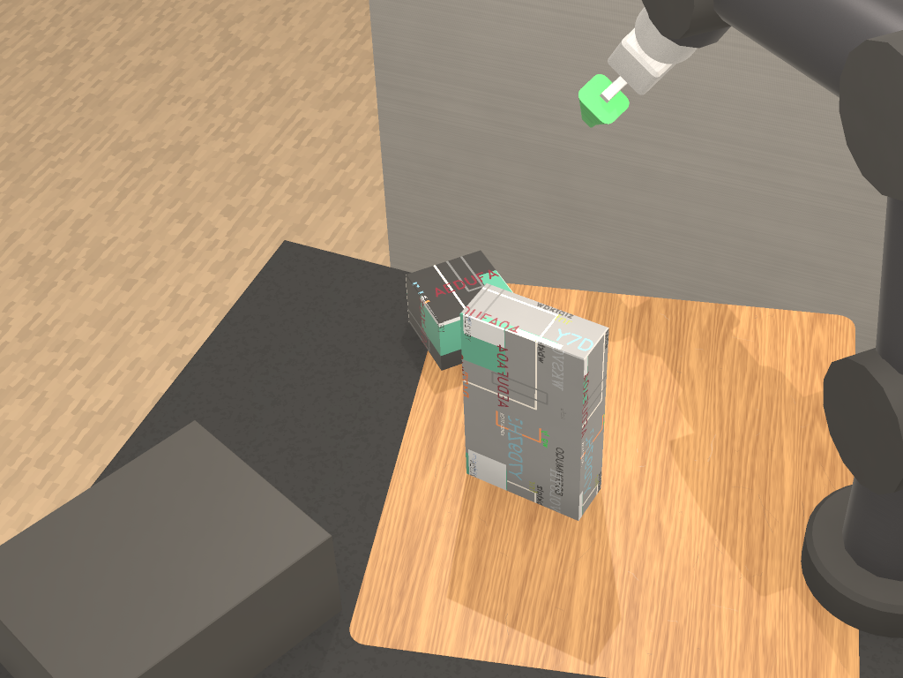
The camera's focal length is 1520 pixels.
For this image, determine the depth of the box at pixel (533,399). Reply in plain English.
1062 millimetres from the camera.
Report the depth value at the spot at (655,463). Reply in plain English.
1162 millimetres.
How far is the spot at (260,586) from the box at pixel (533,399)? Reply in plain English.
Roughly 230 millimetres in a straight line.
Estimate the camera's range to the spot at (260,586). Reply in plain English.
985 millimetres.
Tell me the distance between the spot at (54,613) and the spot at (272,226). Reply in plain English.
I get 1877 millimetres.
